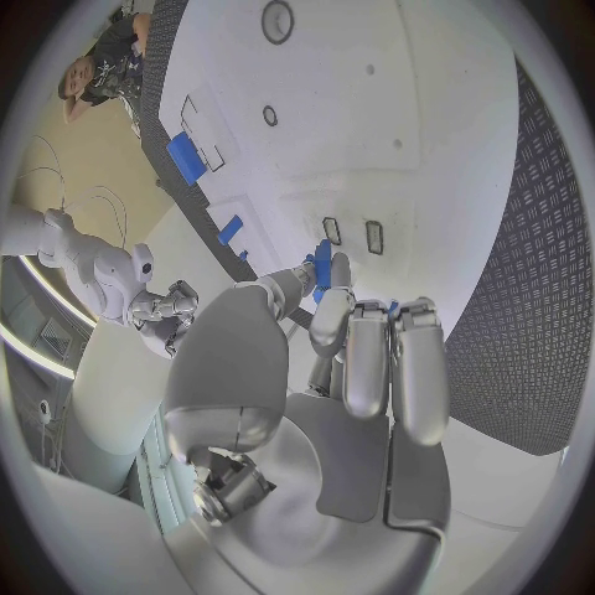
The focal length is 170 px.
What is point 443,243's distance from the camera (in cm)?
7.9

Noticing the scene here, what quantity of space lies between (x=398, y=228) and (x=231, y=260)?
20.45 inches

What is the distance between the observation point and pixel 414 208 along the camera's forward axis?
0.079 meters

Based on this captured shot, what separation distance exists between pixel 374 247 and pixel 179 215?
1491mm

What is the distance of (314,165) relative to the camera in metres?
0.099

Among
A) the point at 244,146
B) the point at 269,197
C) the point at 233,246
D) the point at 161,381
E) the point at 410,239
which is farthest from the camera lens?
the point at 161,381

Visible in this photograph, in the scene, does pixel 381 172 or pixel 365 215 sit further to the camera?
pixel 365 215

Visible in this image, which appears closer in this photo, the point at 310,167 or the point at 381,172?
the point at 381,172

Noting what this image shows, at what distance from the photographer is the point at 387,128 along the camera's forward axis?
5.8 cm

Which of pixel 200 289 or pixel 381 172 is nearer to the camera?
pixel 381 172

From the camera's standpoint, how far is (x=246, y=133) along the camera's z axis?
11.4cm

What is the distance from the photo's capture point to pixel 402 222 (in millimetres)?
89

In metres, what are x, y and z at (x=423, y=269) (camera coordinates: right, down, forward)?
(0.089, -0.018, 0.102)

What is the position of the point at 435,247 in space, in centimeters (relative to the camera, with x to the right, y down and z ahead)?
(8.6, -2.7, 8.4)

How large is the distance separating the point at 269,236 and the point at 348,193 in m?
0.142

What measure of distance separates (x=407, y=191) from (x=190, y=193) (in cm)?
44.1

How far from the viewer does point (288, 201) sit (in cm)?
14.6

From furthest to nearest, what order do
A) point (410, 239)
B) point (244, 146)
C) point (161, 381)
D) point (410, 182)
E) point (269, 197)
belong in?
point (161, 381) > point (269, 197) > point (244, 146) > point (410, 239) > point (410, 182)

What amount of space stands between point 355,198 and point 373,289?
81mm

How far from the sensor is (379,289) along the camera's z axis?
0.493 feet

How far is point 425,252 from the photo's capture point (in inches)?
3.60

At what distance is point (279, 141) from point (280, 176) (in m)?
0.027

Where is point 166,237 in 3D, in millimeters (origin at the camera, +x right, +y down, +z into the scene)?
(-1039, -398, 1042)
